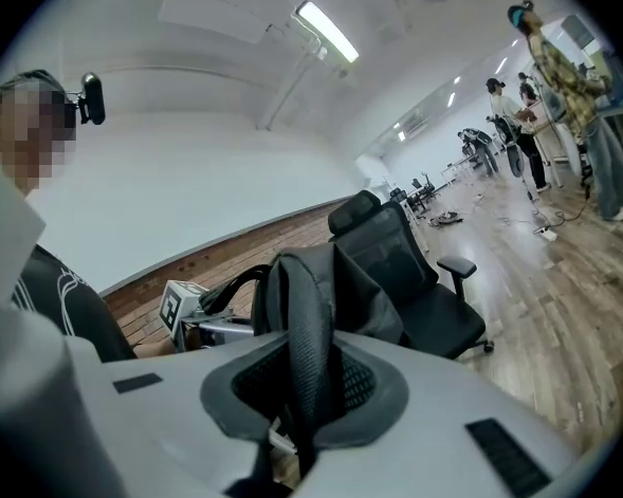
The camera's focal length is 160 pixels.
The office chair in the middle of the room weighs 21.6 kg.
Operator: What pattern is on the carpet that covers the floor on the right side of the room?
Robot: There's no carpet there; the floor has a wood-plank look.
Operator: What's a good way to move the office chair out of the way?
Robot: Hold the backrest and roll it.
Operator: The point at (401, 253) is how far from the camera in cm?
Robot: 85.2
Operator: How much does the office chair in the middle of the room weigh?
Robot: The office chair weighs 21.6 kg.
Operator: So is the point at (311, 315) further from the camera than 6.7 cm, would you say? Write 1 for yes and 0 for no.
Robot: 1
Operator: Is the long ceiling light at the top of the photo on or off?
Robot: The ceiling light is on.
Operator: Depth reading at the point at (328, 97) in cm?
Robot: 212.8
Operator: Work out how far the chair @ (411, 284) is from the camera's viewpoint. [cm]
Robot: 82.6
